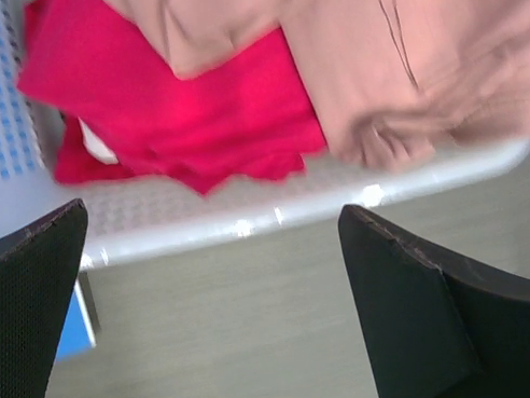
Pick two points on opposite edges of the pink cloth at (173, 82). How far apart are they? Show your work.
Physical size ≈ 17.1 cm
Endpoints: (22, 72), (304, 91)
Size in pixels = sqrt((304 - 22)^2 + (91 - 72)^2) = 283 px
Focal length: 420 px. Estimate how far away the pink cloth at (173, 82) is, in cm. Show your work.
Distance = focal length * physical size / size in pixels = 420 * 17.1 / 283 = 25.4 cm
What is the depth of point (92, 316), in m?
0.337
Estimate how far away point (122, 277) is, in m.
0.337
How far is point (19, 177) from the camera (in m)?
0.269
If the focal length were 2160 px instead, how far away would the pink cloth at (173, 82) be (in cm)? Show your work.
Distance = focal length * physical size / size in pixels = 2160 * 17.1 / 283 = 130.5 cm
